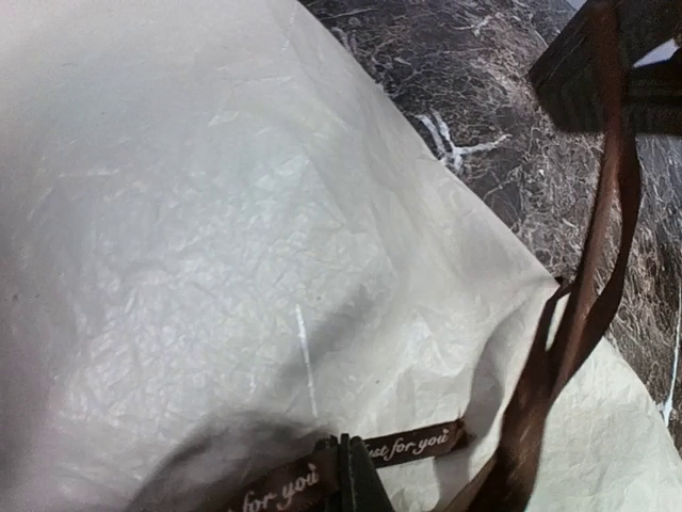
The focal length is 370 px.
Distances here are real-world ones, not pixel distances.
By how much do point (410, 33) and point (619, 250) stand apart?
0.591 ft

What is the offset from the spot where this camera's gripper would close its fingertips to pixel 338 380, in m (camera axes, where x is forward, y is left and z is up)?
(0.009, 0.001, 0.019)

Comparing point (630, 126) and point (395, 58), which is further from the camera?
point (395, 58)

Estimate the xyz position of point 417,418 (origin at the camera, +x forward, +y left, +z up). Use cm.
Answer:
(10.5, -2.7, -5.0)

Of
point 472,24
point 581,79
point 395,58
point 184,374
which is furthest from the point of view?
point 472,24

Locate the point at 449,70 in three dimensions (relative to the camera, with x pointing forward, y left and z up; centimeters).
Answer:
(17.9, -6.5, 10.4)

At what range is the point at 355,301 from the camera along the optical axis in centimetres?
10.8

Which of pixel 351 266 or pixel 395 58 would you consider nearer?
pixel 351 266

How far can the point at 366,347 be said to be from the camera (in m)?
0.11

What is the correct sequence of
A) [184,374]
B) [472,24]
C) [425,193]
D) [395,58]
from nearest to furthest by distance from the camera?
1. [184,374]
2. [425,193]
3. [395,58]
4. [472,24]

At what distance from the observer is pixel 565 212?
6.63 inches

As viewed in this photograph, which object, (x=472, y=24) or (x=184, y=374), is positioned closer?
(x=184, y=374)

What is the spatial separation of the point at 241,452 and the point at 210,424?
0.01 m

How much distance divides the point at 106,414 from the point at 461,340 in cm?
11.3

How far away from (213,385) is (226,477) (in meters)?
0.03

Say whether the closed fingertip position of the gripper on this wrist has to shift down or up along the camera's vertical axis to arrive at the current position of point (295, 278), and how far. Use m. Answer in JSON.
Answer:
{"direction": "up", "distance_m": 0.048}

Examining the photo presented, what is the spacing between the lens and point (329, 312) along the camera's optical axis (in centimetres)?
10.5

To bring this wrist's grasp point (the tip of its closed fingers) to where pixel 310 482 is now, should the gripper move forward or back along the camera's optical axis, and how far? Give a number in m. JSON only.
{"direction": "back", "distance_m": 0.024}

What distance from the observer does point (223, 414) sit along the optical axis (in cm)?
8.7

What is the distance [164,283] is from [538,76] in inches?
4.36

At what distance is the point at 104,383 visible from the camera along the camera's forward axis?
78 mm

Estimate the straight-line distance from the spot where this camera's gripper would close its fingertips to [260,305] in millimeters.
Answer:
47

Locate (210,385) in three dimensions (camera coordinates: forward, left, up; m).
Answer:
(0.088, 0.032, -0.033)

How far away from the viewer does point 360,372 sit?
0.10 meters

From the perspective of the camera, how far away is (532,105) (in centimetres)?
19.2

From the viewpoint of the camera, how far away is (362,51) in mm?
166

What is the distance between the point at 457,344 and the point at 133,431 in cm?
10.4
